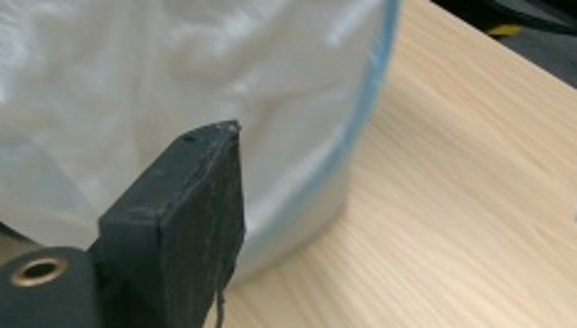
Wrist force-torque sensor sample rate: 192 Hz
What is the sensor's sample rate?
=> 192 Hz
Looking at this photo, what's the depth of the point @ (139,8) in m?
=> about 0.213 meters
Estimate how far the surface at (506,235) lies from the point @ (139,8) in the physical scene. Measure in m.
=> about 0.306 meters
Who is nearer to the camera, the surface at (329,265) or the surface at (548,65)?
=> the surface at (329,265)
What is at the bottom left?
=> a black gripper finger
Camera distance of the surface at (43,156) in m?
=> about 0.247 meters
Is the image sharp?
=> No, the image is somewhat blurry and low in detail.
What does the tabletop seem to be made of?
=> light wood or wood laminate
